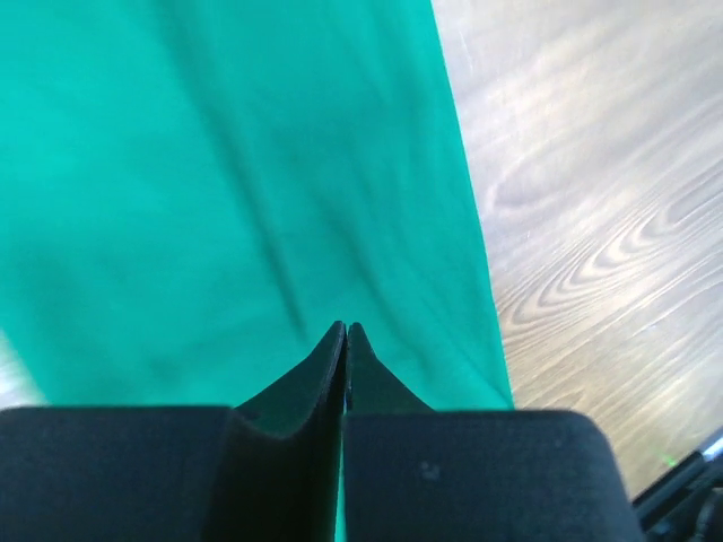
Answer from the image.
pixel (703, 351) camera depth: 32.7 centimetres
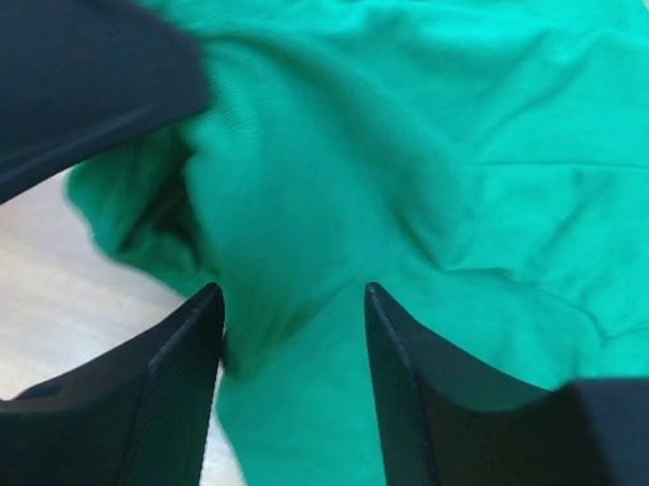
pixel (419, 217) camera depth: 22.4 centimetres
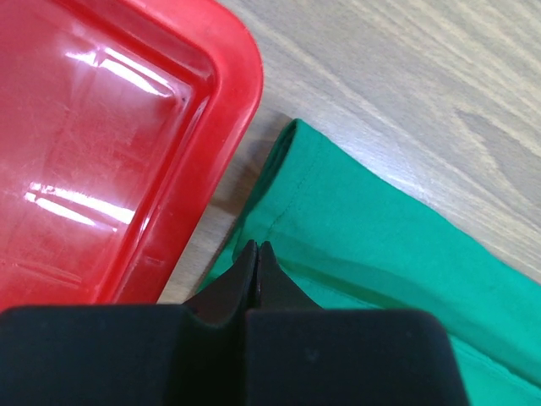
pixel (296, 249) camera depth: 19.8 centimetres
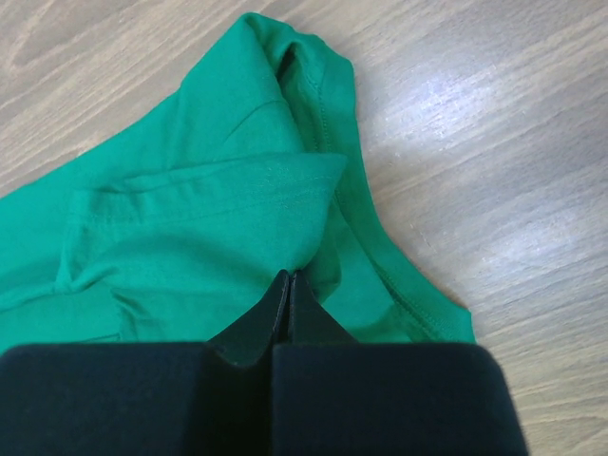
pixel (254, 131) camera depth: 20.7 centimetres
